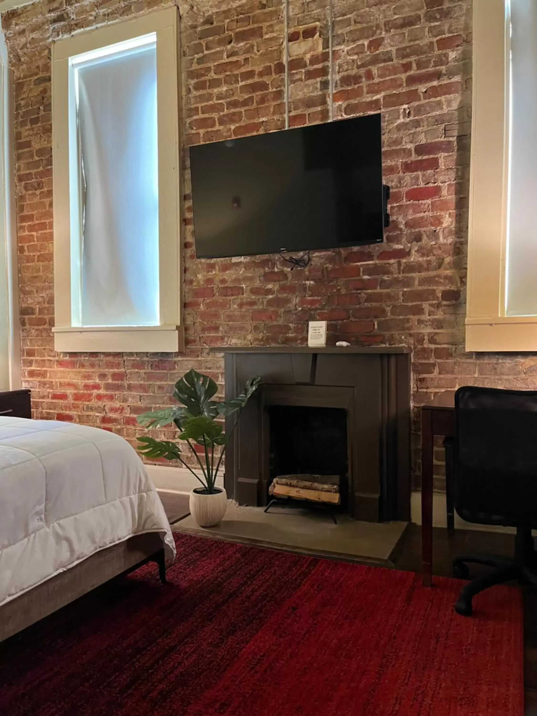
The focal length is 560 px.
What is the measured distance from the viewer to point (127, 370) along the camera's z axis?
12.8ft

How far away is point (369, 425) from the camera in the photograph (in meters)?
3.02

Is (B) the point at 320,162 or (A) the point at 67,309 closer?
(B) the point at 320,162

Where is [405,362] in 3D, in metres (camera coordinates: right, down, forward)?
(0.73, 0.02, 2.99)

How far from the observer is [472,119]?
288 centimetres

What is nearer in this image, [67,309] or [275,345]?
[275,345]

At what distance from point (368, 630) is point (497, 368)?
5.10ft

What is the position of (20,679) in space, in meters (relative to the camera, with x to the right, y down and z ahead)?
(-0.74, 0.96, 1.66)

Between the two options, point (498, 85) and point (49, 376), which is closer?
point (498, 85)

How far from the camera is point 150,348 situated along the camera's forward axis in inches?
148

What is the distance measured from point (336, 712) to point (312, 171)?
2519 millimetres

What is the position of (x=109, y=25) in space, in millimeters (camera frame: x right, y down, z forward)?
(-1092, -2279, 3826)

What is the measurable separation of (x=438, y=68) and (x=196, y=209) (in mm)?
1546

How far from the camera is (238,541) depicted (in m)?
2.79

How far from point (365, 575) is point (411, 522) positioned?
0.74m

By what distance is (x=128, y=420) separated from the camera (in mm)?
3904

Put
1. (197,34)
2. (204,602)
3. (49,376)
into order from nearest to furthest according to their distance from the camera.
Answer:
(204,602) → (197,34) → (49,376)

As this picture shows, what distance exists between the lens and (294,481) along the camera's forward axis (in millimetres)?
3193

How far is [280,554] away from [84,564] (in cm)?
101

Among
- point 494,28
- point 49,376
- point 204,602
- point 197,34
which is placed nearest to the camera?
point 204,602

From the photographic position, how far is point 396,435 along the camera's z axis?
9.94ft

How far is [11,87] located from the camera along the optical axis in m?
4.22

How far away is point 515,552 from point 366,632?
2.39ft
